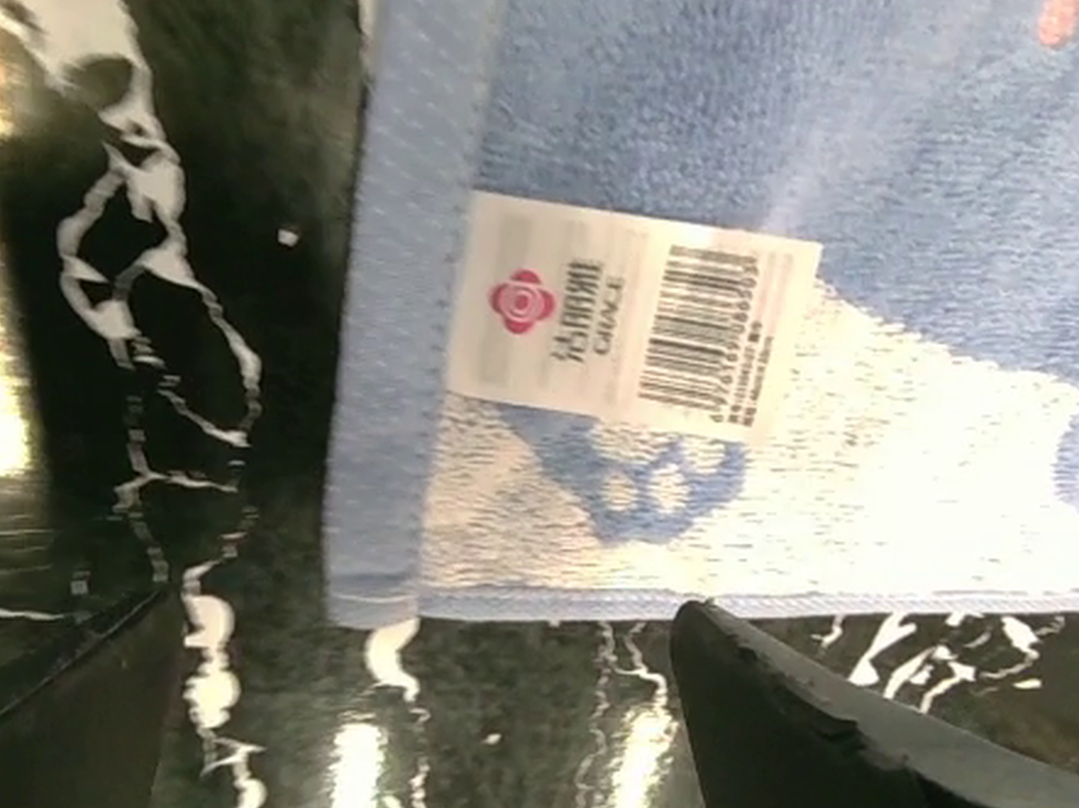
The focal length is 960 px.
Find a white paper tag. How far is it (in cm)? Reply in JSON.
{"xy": [606, 316], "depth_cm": 15.7}
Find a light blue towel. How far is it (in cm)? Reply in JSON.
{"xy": [963, 101], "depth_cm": 15.2}
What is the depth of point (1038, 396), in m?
0.18
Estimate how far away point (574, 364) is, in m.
0.16
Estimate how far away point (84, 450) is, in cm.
14.9
